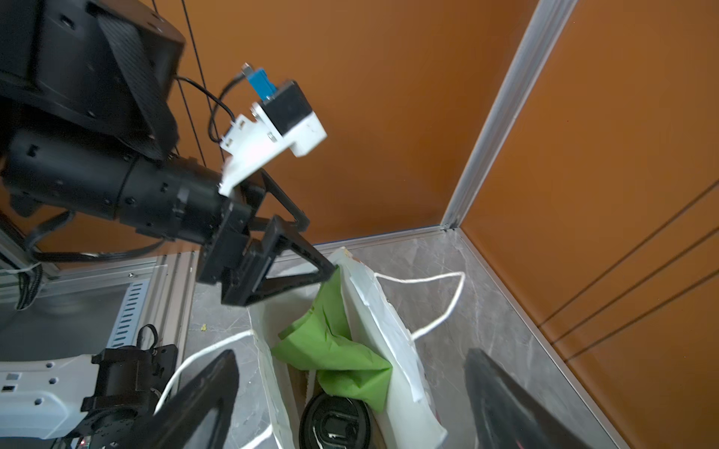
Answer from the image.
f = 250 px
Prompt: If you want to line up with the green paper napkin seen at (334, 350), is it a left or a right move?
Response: Left, I think.

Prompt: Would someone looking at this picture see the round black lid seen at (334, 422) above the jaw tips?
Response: No.

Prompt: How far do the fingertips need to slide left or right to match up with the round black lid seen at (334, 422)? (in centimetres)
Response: Approximately 2.2 cm to the left.

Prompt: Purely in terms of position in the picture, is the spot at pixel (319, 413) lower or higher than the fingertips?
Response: The spot at pixel (319, 413) is lower in the picture.

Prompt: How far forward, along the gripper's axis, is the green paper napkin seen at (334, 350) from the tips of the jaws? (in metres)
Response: Around 0.130 m to go.

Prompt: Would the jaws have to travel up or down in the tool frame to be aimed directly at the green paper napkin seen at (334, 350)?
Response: You'd move down.

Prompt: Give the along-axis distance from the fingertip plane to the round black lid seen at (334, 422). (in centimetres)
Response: 10.6 cm or so.

